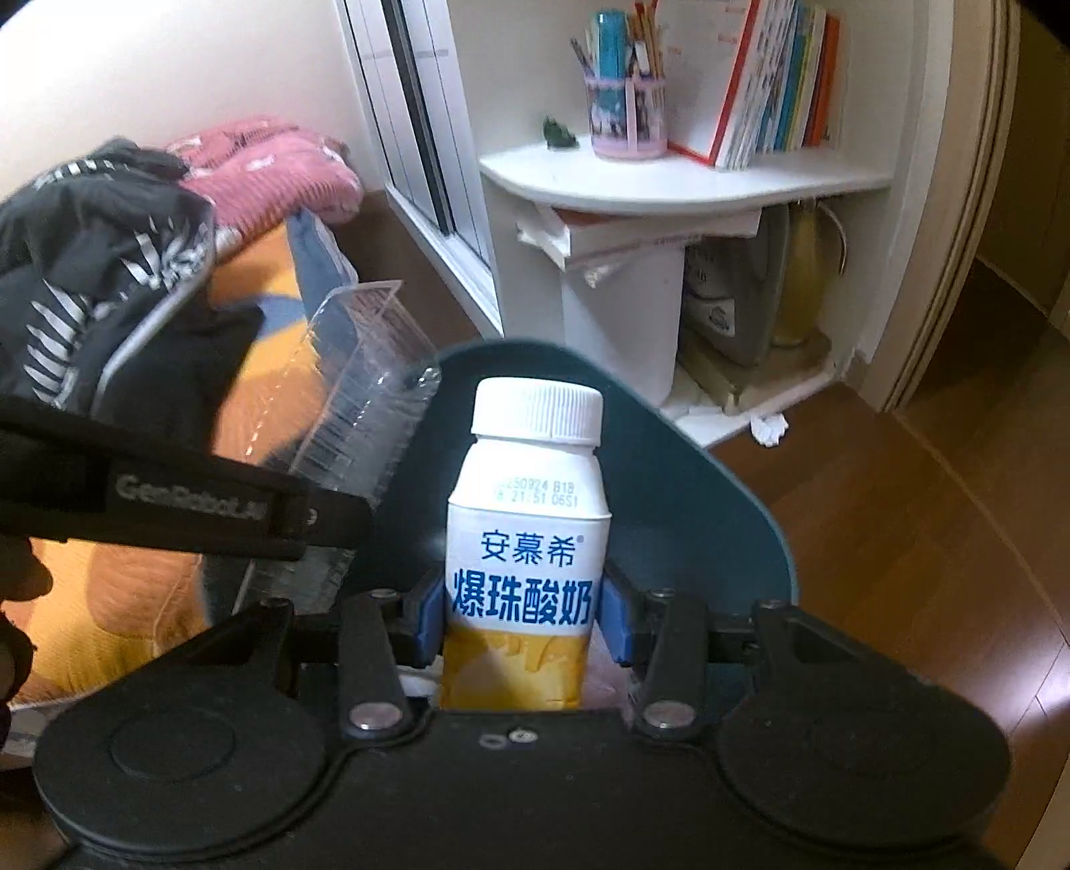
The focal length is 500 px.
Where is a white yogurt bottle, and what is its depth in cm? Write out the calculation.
Position in the image: (529, 523)
Edge pixels: (446, 541), (606, 548)
Size in the image = sqrt((606 - 446)**2 + (548 - 541)**2) = 160 px
Actual size ~ 3.8 cm
Distance from the camera = focal length * actual size / size in the image = 500 * 3.8 / 160 = 11.9 cm
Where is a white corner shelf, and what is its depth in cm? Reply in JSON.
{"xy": [683, 181], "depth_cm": 45.8}
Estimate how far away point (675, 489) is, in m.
0.238
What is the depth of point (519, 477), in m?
0.119
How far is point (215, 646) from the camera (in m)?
0.070
